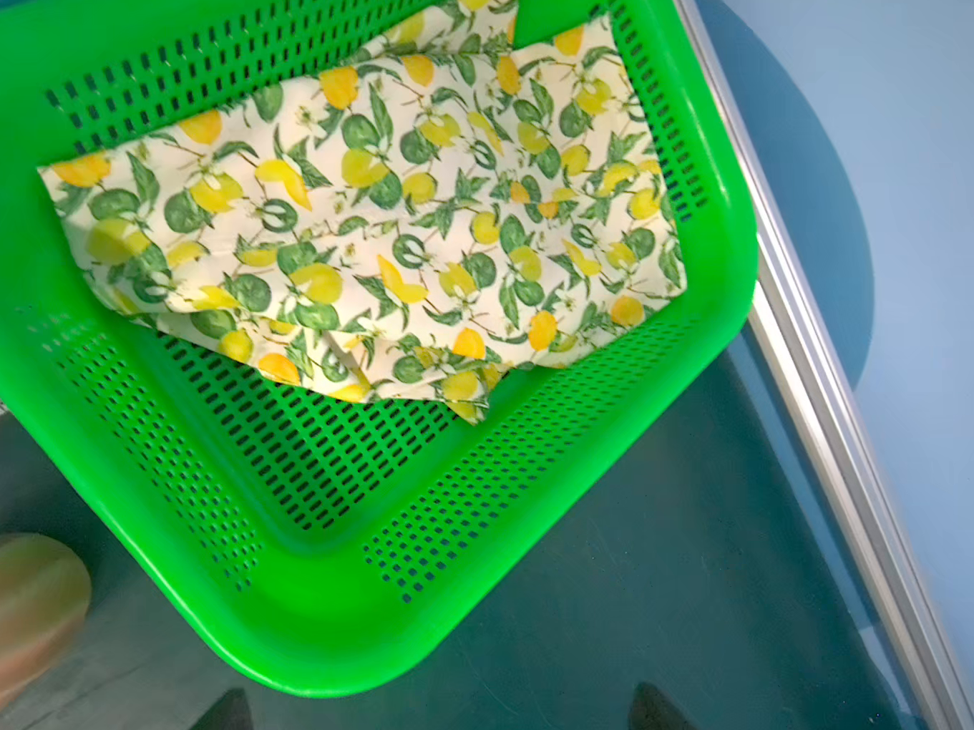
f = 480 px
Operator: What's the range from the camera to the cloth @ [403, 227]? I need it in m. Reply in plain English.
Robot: The cloth @ [403, 227] has a depth from the camera of 0.261 m.
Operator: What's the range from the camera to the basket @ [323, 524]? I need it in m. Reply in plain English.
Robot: The basket @ [323, 524] has a depth from the camera of 0.288 m.
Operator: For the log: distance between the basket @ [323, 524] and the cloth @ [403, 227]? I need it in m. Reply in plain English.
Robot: The Euclidean distance from the basket @ [323, 524] to the cloth @ [403, 227] measures 0.168 m.
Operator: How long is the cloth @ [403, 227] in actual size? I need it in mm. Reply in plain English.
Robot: Tip to tip, the cloth @ [403, 227] measures about 303 mm.
